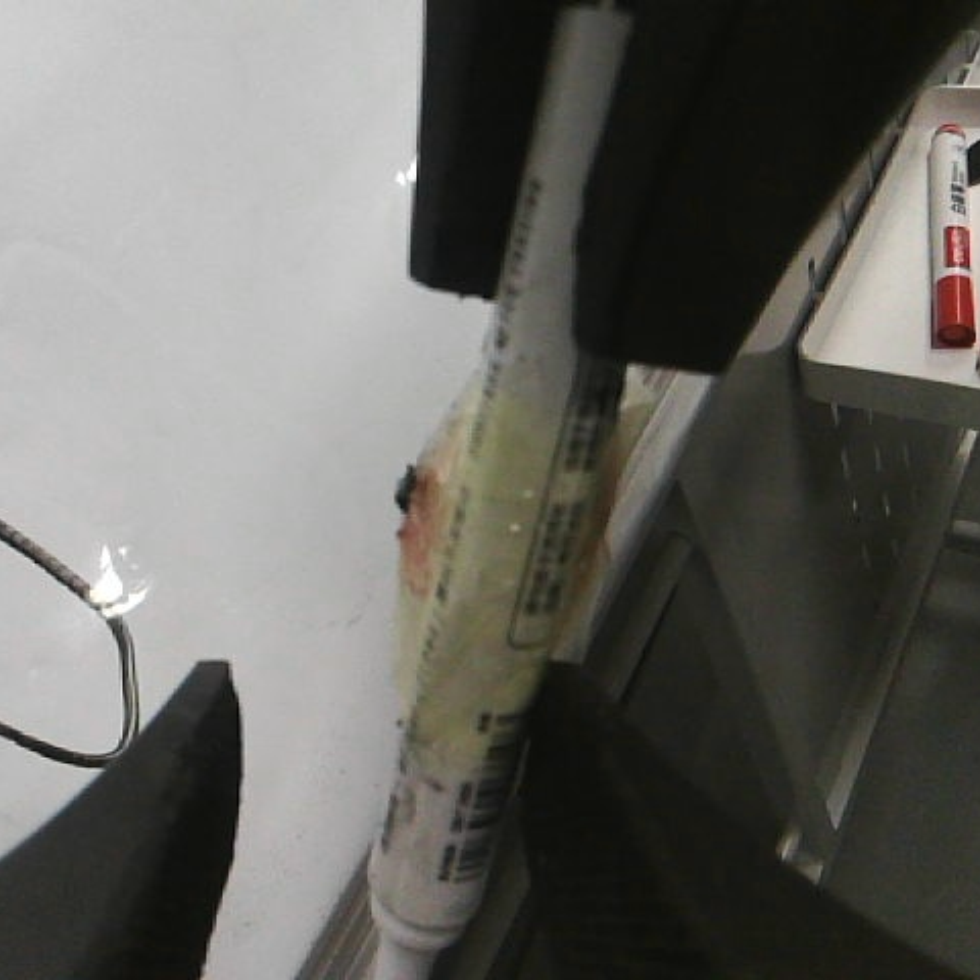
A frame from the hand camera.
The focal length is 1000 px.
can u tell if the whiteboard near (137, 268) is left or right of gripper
left
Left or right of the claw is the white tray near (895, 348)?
Going by the photo, right.
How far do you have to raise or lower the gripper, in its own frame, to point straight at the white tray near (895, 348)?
Move 0.042 metres down.
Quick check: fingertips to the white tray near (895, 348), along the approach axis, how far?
0.331 metres ahead.
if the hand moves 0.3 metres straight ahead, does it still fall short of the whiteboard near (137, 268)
nope
